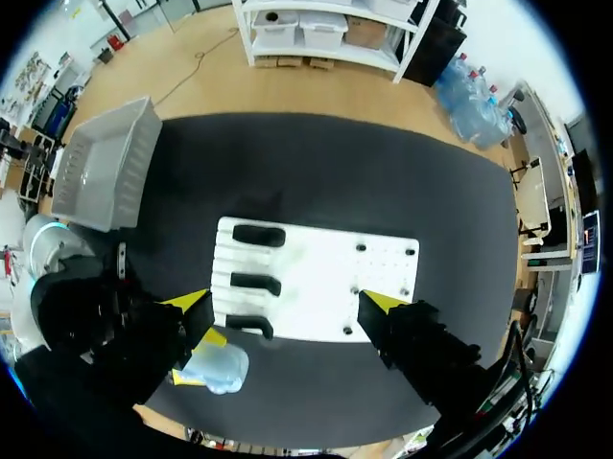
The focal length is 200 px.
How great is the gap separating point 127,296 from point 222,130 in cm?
28.8

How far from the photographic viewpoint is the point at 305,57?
1168mm

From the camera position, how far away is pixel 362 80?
3.802 ft

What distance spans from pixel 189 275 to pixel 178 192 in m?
0.13

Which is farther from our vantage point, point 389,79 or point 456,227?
point 389,79

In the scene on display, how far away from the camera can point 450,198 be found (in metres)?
0.29

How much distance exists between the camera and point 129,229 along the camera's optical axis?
0.26m

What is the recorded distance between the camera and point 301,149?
0.29m

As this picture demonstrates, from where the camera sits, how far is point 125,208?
227 millimetres

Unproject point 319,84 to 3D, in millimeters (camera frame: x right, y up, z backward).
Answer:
(110, 998, -1142)

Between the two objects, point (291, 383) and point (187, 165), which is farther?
point (187, 165)

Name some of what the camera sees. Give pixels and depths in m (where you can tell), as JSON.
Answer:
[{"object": "board", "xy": [315, 281], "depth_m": 0.264}, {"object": "case", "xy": [219, 365]}]

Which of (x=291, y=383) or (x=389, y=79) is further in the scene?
(x=389, y=79)

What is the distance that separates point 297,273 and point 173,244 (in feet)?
0.65

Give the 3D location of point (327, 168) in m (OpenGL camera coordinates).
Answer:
(0.032, 0.090, -0.288)

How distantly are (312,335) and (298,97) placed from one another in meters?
1.34

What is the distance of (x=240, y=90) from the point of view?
3.678 ft

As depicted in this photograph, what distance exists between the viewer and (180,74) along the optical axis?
3.676 feet
